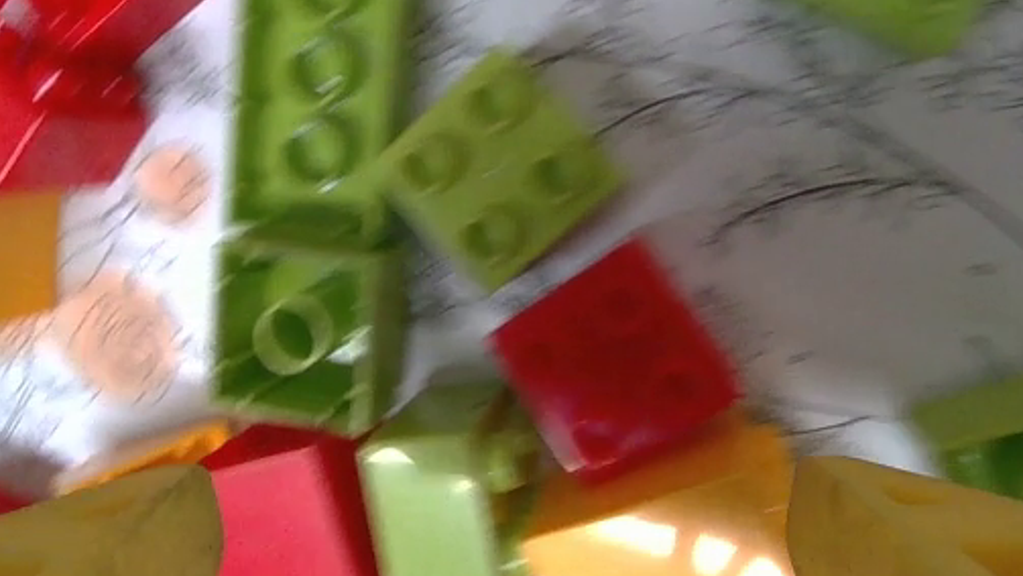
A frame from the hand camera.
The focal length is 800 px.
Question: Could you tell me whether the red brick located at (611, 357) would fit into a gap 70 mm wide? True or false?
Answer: true

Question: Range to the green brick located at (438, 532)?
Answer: roughly 130 mm

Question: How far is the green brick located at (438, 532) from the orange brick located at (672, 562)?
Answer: roughly 37 mm

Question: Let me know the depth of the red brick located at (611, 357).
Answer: roughly 134 mm

